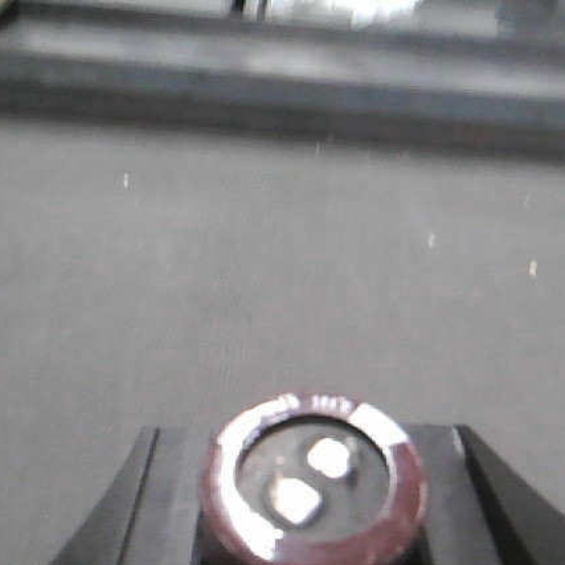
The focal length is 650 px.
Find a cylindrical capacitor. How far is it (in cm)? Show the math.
Position in the image: (314, 490)
Opposite edges: (203, 514), (422, 514)
Apparent size = 422 - 203 = 219 px
True size ≈ 2.8 cm
Depth = focal length · true size / apparent size = 650 · 2.8 / 219 = 8.3 cm
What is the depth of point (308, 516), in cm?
8.5
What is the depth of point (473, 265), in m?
0.594
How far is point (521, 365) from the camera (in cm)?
50.7
